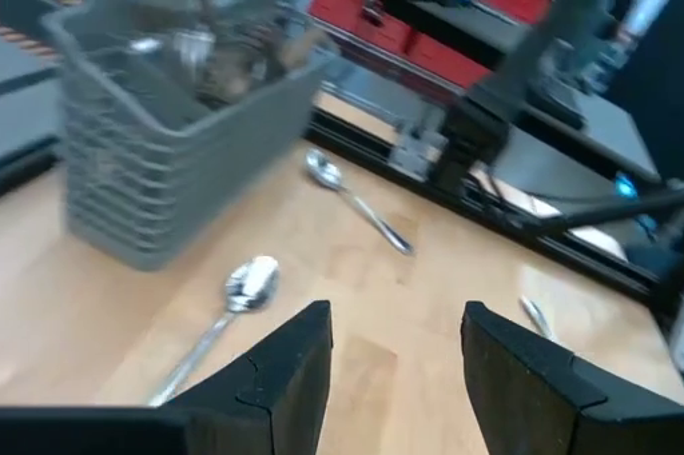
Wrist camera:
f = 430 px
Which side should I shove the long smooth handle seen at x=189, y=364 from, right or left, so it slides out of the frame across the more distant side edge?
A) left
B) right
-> A) left
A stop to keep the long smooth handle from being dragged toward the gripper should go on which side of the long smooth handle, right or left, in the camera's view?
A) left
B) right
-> B) right
